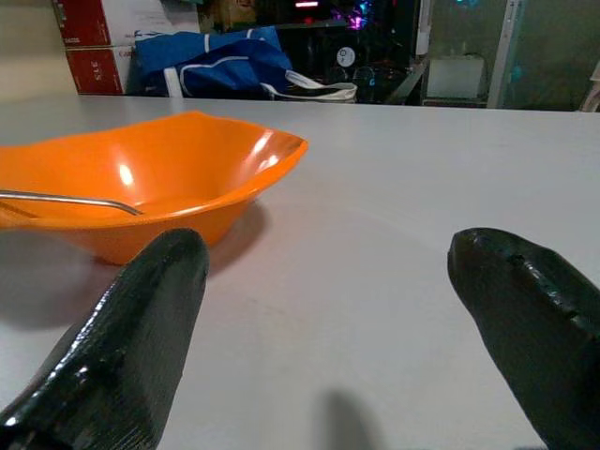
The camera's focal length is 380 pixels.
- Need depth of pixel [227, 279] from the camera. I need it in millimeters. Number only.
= 217
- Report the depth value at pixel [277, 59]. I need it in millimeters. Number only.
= 803
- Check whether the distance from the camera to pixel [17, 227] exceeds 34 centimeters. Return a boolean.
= false
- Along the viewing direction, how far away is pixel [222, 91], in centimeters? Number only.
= 81.3
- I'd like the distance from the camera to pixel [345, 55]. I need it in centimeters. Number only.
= 95.1
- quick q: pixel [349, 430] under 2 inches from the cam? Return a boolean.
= false
